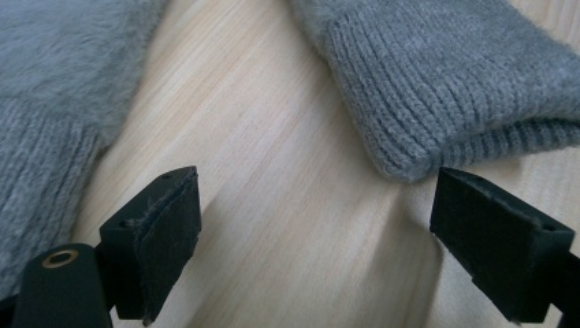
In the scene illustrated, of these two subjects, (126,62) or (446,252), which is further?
(126,62)

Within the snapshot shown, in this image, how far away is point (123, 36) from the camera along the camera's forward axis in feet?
0.439

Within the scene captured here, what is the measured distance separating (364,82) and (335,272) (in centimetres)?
7.0

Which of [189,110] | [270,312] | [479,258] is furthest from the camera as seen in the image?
[189,110]

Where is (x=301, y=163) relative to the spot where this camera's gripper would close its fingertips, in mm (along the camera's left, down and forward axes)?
(5, -8, 4)

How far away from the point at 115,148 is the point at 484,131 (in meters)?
0.139

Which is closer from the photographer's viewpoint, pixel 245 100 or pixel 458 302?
pixel 458 302

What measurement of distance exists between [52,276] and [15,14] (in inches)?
5.90

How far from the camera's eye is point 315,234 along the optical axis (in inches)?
4.16

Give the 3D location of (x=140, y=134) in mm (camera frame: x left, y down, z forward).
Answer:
(61, -12, 121)

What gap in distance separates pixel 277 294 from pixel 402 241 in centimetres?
4.8

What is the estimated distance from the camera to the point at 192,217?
0.268 ft

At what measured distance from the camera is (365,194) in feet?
0.368

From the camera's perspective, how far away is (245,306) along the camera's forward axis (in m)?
0.096

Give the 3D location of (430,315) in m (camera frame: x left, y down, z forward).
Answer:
(-0.045, 0.049, 0.096)

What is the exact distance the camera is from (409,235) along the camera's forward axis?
0.106 m

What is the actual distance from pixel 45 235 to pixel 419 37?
0.469 ft

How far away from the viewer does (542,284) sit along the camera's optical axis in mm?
62

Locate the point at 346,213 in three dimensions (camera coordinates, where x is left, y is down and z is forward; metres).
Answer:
(-0.021, 0.018, 0.109)

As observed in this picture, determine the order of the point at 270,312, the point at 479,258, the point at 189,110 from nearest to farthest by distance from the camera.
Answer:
the point at 479,258, the point at 270,312, the point at 189,110

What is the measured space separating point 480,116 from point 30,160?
15.0 cm

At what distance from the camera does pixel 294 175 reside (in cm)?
11.5

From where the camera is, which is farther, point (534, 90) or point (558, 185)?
point (558, 185)

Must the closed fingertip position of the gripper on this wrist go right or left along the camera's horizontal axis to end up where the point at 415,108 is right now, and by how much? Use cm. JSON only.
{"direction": "right", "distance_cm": 3.3}

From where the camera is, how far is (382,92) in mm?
107

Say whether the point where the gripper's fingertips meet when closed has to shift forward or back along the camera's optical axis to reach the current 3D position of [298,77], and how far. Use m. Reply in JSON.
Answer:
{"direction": "forward", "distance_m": 0.021}

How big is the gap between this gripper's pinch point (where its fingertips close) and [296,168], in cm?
1.0
